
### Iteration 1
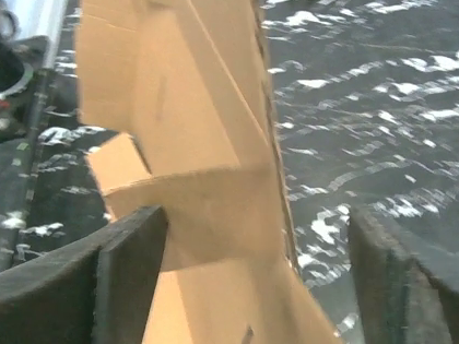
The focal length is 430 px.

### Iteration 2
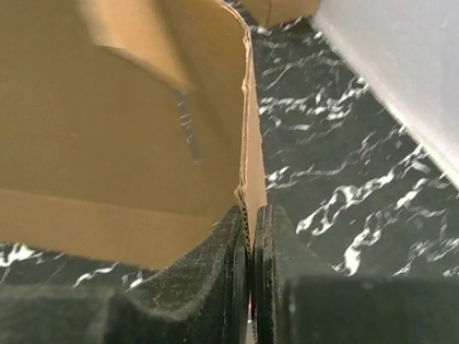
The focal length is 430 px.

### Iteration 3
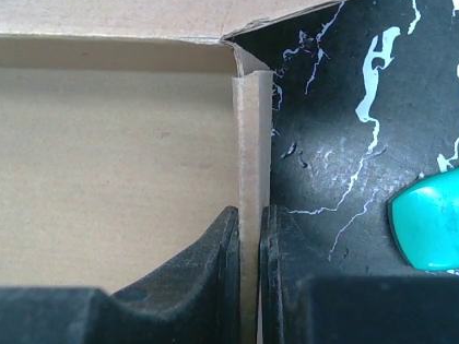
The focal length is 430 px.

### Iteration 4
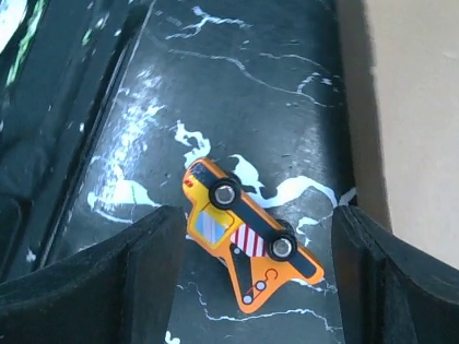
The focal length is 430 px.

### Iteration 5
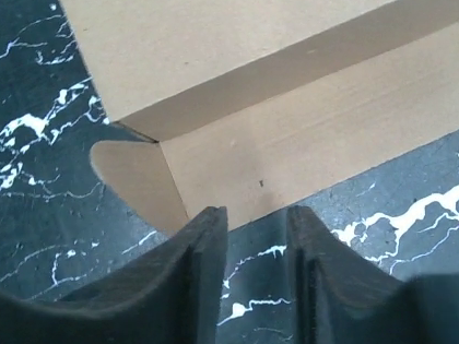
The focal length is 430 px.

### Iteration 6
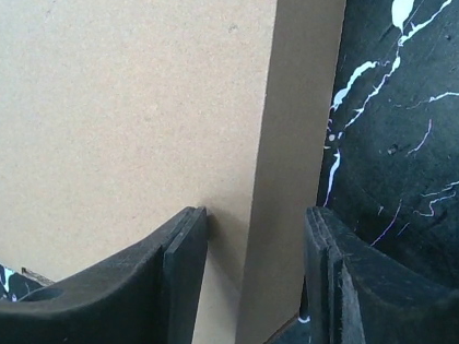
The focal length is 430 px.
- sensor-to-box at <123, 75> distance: 16.8 cm
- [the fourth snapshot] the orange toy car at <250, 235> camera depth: 21.8 cm
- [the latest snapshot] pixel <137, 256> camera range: 9.7 cm
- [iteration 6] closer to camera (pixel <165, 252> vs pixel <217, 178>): pixel <165, 252>
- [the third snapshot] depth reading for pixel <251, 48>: 22.9 cm
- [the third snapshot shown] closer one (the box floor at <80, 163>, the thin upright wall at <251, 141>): the thin upright wall
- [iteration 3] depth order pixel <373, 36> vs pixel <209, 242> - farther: pixel <373, 36>
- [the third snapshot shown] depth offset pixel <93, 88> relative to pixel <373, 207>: -3.6 cm
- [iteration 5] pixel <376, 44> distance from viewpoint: 20.6 cm
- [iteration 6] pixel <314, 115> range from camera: 16.9 cm
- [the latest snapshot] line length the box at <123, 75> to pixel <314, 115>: 7.5 cm
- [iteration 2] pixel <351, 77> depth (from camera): 58.3 cm
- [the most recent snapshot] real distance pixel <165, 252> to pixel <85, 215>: 10.0 cm
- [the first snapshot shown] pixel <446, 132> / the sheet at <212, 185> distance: 36.4 cm
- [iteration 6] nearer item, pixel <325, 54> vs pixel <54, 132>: pixel <325, 54>
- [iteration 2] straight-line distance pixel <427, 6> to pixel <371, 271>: 31.0 cm
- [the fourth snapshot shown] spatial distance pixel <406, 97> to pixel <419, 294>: 19.3 cm
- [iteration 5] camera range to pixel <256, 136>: 22.9 cm
